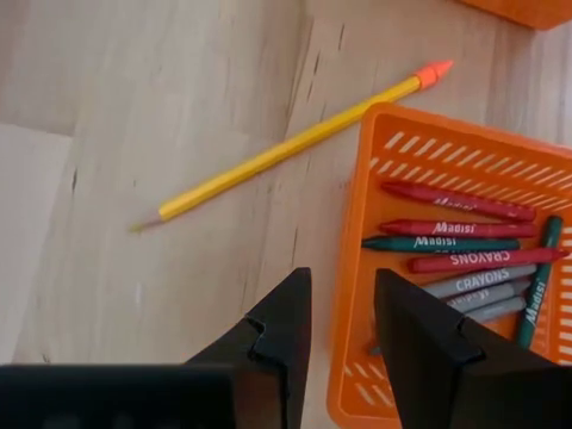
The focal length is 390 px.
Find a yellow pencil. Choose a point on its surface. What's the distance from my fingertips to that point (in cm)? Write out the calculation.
Where the fingertips would meet: pixel (348, 284), depth ≈ 10.9 cm
Yellow pencil: pixel (426, 78), depth ≈ 20.5 cm
Forward = object depth - fingertip depth = 20.5 - 10.9 = 9.6 cm
Right of the fingertips ≈ 5.0 cm
Down from the fingertips ≈ -9.3 cm
Straight-line distance = √(forward² + right² + down²) = √(9.6² + 5.0² + (-9.3)²) = 14.3 cm
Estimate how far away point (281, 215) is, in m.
0.187
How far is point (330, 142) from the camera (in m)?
0.197
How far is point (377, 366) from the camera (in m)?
0.186
